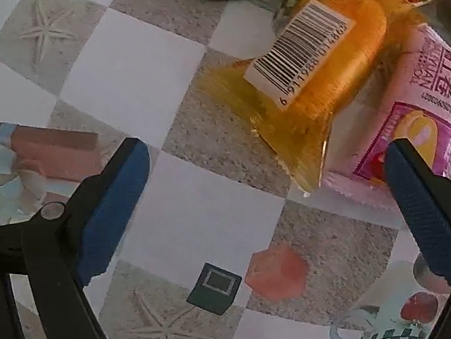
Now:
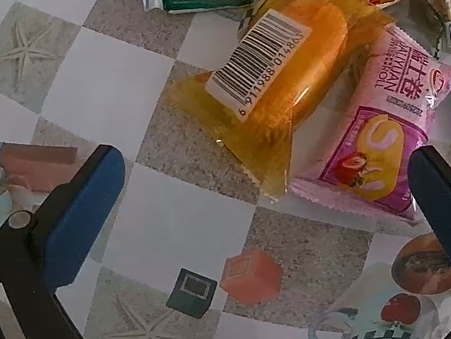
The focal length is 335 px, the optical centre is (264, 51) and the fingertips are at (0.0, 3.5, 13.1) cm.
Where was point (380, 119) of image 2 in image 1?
[415, 115]
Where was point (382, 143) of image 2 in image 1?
[417, 139]
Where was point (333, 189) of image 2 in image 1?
[366, 184]
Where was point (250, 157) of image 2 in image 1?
[285, 149]
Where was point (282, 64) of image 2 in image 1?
[326, 55]
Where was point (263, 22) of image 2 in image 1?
[306, 12]
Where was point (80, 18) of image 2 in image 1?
out of view
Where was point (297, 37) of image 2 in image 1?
[341, 29]
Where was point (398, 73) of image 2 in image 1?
[433, 71]
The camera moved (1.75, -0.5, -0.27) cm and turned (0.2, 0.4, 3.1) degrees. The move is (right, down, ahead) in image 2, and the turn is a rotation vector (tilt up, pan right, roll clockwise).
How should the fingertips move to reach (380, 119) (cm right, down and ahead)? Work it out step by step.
Same point in image 1: (415, 115)
Lens distortion: too large to triangulate
Depth ~ 14.6 cm
Right of the camera ~ 5.3 cm
Down from the camera ~ 3.1 cm
From the fingertips = (right, down, depth) - fingertips = (5.3, 3.1, 14.6) - (0.0, 3.5, 13.1) = (5.3, -0.4, 1.5) cm
Would closing now pinch that exact spot? no
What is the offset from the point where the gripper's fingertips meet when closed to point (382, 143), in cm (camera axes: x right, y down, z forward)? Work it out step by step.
Same point in image 1: (417, 139)
Lens distortion: too large to triangulate
Depth ~ 14.0 cm
Right of the camera ~ 5.3 cm
Down from the camera ~ 4.1 cm
From the fingertips = (right, down, depth) - fingertips = (5.3, 4.1, 14.0) - (0.0, 3.5, 13.1) = (5.3, 0.6, 0.9) cm
Would closing now pinch that exact spot? no
